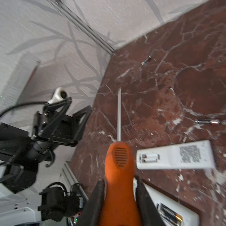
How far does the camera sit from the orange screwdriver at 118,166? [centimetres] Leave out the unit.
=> 8.8
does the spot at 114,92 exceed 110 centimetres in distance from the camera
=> No.
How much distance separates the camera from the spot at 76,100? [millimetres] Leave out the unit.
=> 792
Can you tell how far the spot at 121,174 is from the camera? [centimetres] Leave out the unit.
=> 8.4
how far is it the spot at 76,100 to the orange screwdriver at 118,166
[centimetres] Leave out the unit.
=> 74.8
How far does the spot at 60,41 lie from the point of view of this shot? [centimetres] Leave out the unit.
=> 71.7
